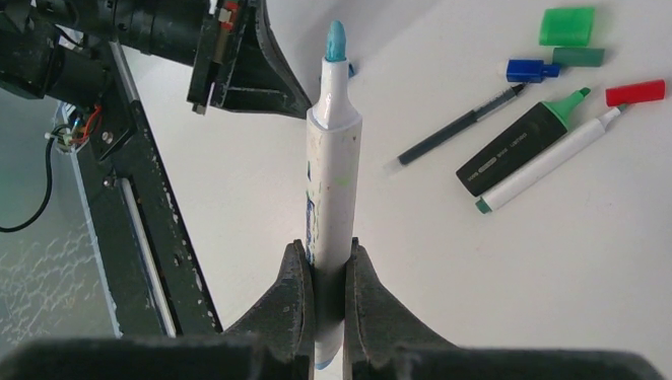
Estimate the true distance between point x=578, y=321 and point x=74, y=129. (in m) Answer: Roughly 0.596 meters
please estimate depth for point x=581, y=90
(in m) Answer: Roughly 0.285 meters
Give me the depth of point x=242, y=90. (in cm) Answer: Roughly 35.5 centimeters
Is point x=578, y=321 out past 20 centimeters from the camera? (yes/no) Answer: Yes
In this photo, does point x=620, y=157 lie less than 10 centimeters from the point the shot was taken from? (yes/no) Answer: No
